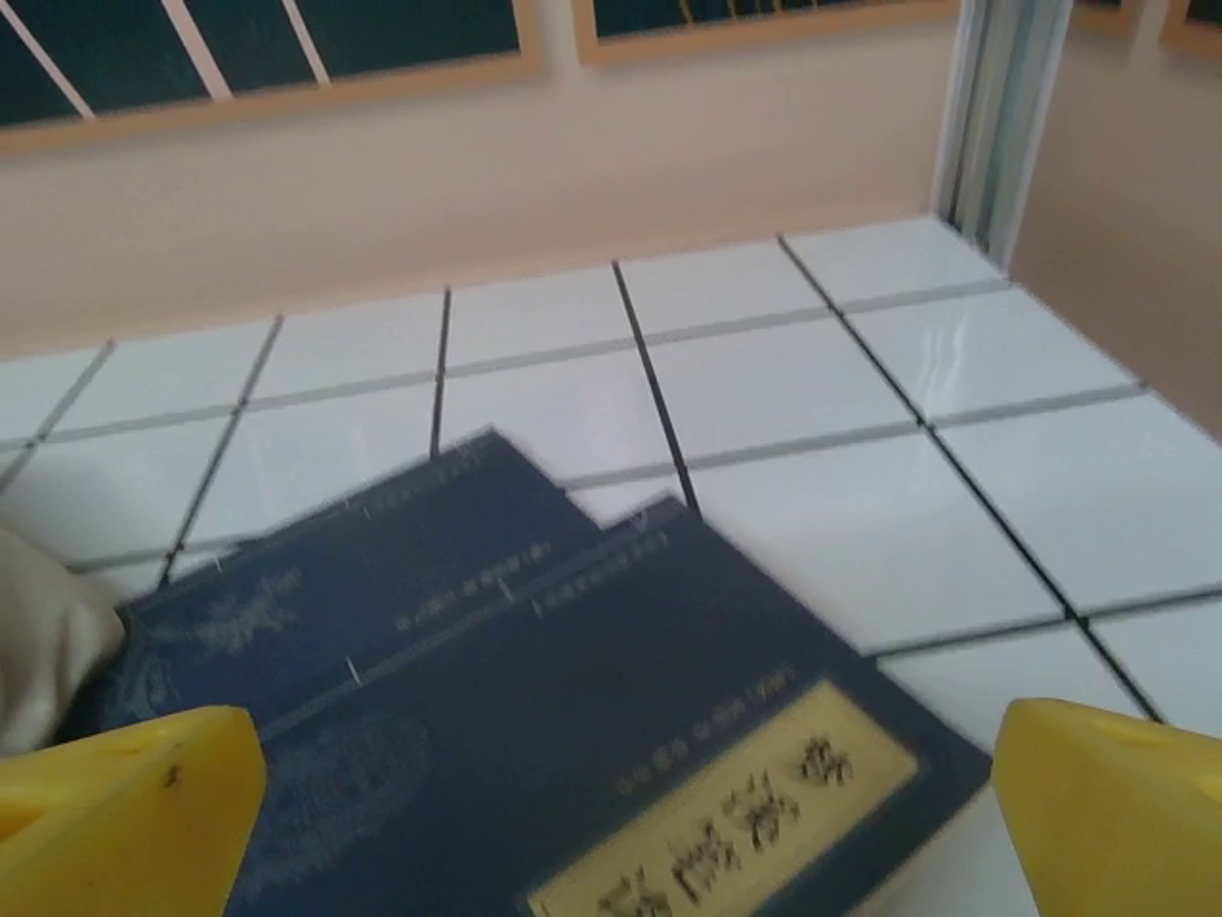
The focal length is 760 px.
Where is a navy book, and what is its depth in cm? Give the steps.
Position in the image: (642, 736)
Endpoints: (279, 708), (923, 708)
Size in the image = 923 - 279 = 644 px
True size ≈ 17.4 cm
Depth = focal length · true size / size in the image = 760 · 17.4 / 644 = 20.5 cm
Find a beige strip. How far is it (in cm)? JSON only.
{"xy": [58, 71], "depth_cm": 38.8}
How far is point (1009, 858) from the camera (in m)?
0.17
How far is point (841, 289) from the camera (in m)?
0.40
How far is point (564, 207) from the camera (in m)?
0.46
